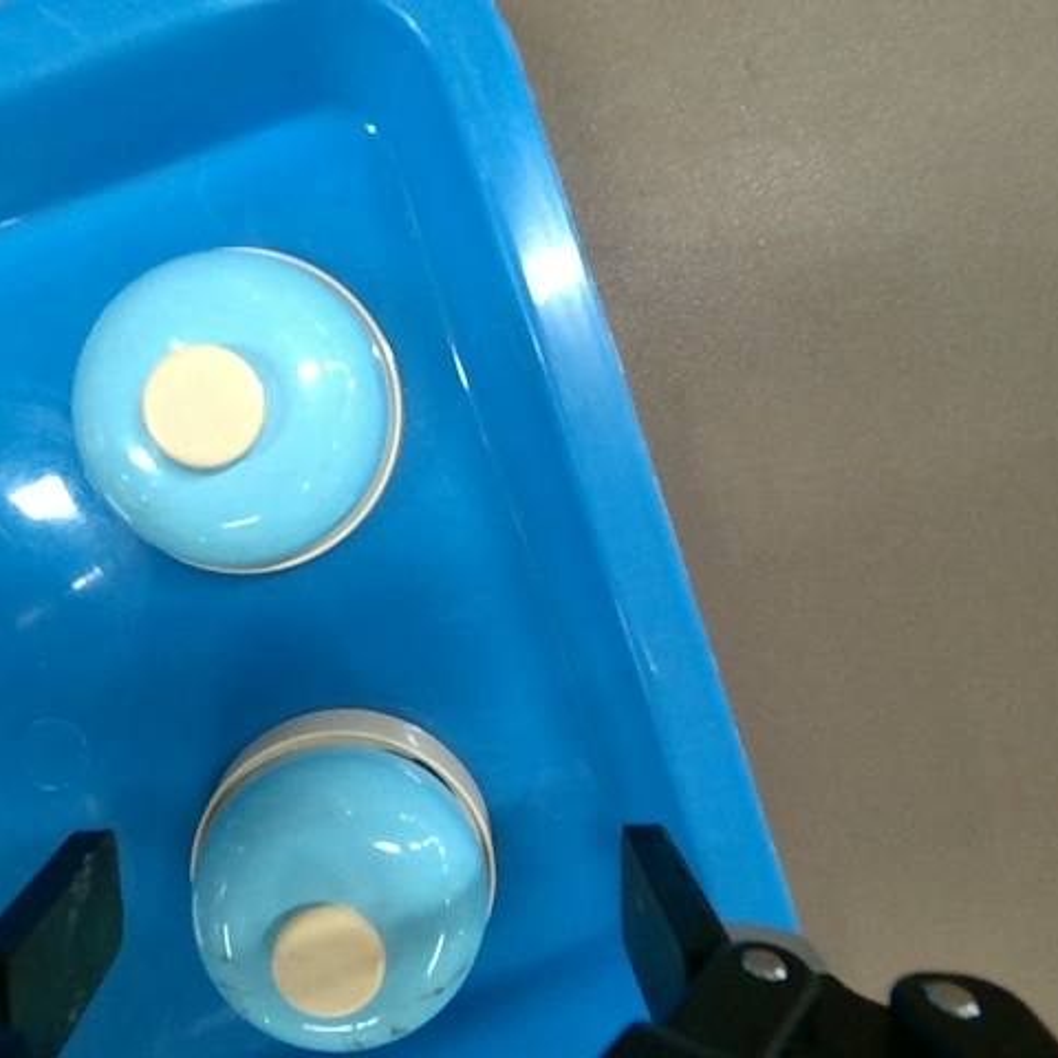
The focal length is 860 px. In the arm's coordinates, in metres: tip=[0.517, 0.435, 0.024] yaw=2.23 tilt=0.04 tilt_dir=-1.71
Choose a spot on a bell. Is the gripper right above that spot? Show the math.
Bell: pixel (344, 904)
Where the gripper would land: (370, 842)
Gap right in the image ≈ -0.003 m
Gap up in the image ≈ -0.004 m
Image right, in the arm's axes = (cos(yaw), sin(yaw)) = (cos(2.23), sin(2.23)) = (-0.612, 0.790)
Image up, in the arm's axes = (-sin(yaw), cos(yaw)) = (-0.790, -0.612)
Move = gap right × image right + gap up × image up = -0.003 × (-0.612, 0.790) + (-0.004) × (-0.790, -0.612) = (0.005, 0.000) m
Target = tip + move = (0.517, 0.435) + (0.005, 0.000) = (0.522, 0.435) m
Length of the move = √(0.005² + 0.000²) = 0.005 m
Lined up (within 0.02 m)? 0.005 < 0.02, so yes
